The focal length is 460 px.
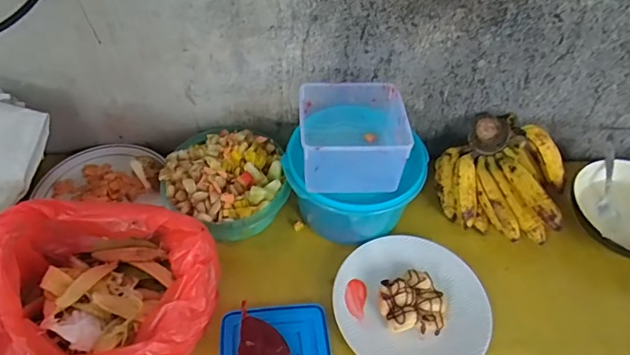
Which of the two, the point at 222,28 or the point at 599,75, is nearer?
the point at 222,28

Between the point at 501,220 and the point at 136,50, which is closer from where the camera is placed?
the point at 136,50

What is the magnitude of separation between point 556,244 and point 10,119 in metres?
0.834

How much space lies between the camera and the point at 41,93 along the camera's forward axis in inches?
27.68

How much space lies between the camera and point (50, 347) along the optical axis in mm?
514

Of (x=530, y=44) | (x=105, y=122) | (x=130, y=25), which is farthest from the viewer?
(x=105, y=122)

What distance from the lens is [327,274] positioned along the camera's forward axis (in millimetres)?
669

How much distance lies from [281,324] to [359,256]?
149mm

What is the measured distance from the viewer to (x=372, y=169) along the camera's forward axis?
592mm

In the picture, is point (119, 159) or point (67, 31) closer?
point (67, 31)

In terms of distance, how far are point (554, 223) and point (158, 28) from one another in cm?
60.7

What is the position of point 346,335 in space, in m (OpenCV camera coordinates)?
(0.040, 0.201, 0.598)

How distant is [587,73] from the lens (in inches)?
28.27

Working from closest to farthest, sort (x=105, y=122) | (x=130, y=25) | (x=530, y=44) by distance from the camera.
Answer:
(x=130, y=25)
(x=530, y=44)
(x=105, y=122)

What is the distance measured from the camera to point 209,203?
637 mm

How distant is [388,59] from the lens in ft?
2.213

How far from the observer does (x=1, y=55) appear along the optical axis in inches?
25.57

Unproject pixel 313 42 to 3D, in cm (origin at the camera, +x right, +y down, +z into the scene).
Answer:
(-0.2, -18.9, 64.4)

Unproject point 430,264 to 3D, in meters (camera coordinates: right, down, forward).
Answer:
(0.164, 0.124, 0.670)

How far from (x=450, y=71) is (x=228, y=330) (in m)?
0.485

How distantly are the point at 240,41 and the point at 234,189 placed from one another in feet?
0.683

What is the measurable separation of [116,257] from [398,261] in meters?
0.399

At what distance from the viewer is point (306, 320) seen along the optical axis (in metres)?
0.618
